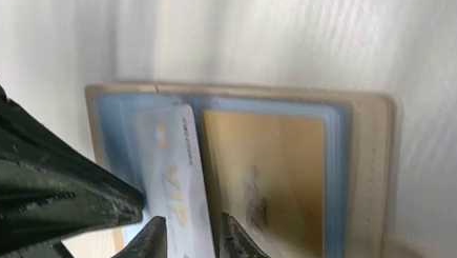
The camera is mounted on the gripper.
Q: On the horizontal interval spanning the centers of the VIP credit card at (172,175) and the gold credit card at (263,159), which end, left or right, is the gold credit card at (263,159) at?
A: Right.
Q: Measuring horizontal pixel position from the image's left edge, is the gold credit card at (263,159) farther from that edge than the VIP credit card at (172,175)?
A: Yes.
